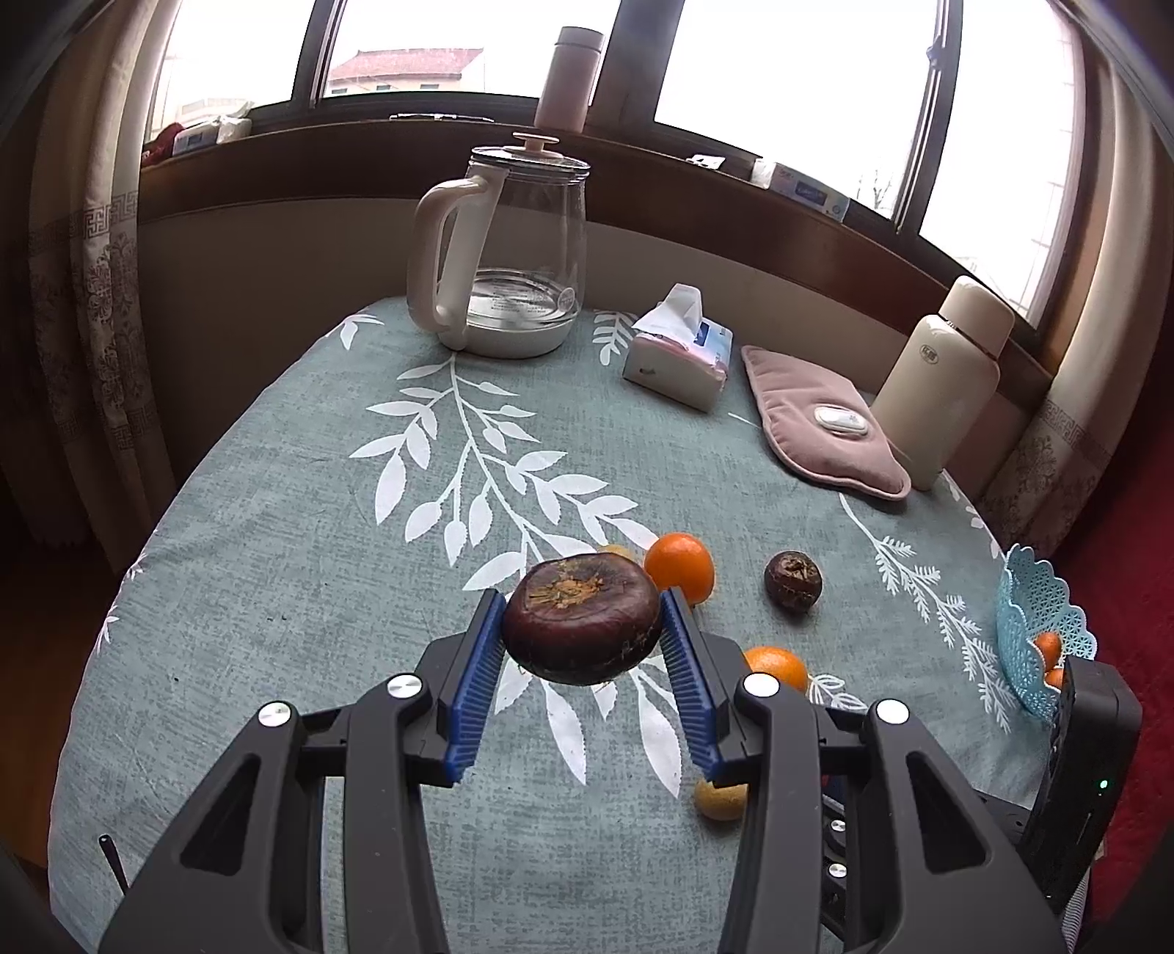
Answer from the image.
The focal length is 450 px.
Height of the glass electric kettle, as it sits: 17.4 centimeters.
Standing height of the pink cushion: 4.4 centimeters.
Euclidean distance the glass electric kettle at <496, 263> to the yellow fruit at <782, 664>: 38.5 centimeters.
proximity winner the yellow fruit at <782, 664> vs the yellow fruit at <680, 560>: The yellow fruit at <782, 664>.
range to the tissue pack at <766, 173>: 46.9 centimeters.
